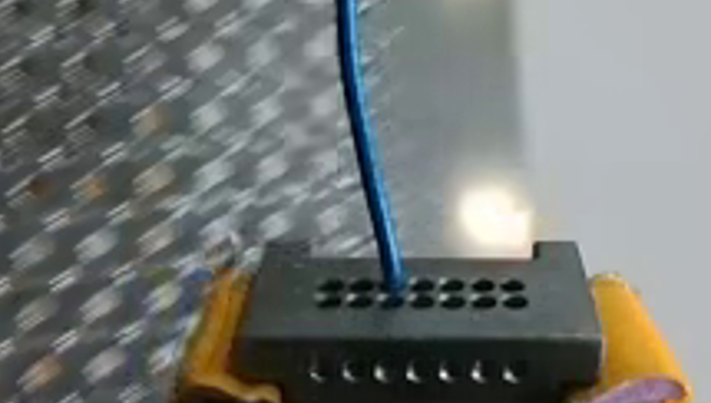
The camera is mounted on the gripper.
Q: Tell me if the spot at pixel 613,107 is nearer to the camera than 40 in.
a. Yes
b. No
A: a
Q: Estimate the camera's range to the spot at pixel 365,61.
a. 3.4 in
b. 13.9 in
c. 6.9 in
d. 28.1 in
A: b
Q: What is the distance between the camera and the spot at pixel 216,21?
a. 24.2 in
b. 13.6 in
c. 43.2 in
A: b
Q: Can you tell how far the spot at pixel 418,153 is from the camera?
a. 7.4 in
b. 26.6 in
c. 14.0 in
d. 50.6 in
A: c
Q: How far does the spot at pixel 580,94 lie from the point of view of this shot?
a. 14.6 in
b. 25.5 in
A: a
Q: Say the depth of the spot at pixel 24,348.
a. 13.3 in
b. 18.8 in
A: a
